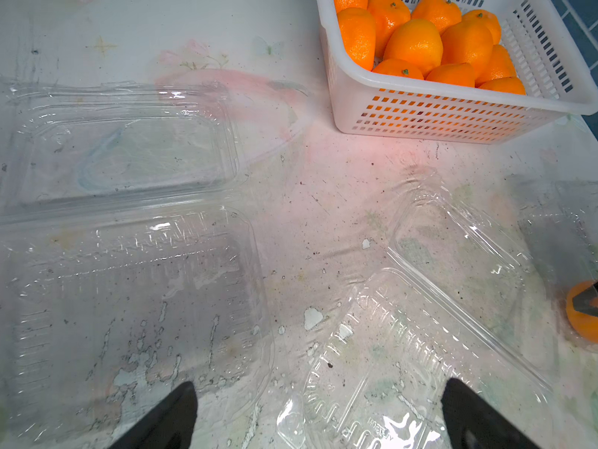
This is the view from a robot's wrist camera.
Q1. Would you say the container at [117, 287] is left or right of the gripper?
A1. left

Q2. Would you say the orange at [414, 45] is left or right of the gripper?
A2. right

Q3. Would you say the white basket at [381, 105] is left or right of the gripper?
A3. right

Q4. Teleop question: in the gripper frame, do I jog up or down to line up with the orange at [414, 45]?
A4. up

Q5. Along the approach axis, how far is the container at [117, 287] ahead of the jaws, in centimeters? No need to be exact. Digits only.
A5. 12

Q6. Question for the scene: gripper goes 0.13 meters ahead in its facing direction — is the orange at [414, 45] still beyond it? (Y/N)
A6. Y.

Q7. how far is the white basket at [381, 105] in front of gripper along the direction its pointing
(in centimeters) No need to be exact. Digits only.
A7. 23

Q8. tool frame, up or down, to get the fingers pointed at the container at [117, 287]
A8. down

